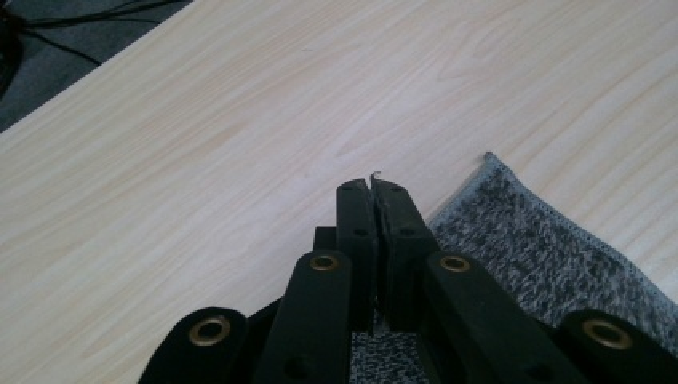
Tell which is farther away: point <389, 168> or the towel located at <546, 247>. Point <389, 168>.
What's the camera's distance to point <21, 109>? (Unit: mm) 1157 mm.
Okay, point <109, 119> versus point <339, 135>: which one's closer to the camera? Point <339, 135>.
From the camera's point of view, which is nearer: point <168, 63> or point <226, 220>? Point <226, 220>.
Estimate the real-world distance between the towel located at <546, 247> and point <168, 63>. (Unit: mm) 259 mm.
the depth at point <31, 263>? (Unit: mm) 211 mm.
